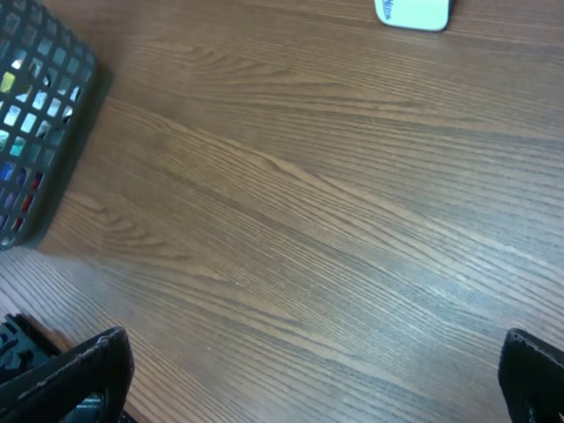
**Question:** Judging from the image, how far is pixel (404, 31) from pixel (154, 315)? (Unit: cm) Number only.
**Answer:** 48.3

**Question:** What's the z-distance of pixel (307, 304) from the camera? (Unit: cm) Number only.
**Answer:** 42.5

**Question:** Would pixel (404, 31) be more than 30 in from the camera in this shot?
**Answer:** No.

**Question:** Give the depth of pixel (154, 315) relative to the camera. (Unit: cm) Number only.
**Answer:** 51.1

